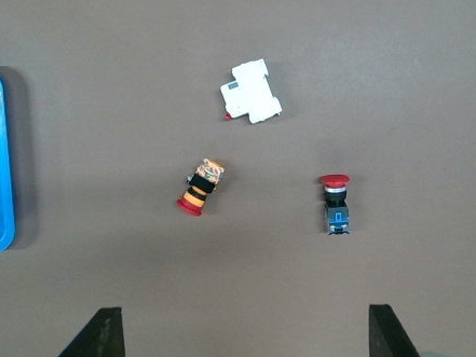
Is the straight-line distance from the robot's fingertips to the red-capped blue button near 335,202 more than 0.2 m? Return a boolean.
true

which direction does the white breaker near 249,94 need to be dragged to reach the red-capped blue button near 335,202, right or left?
right

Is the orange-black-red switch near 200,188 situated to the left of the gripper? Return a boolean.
true

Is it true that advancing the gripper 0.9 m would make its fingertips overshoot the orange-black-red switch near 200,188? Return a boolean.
true

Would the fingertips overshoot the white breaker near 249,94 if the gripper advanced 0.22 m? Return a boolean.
false

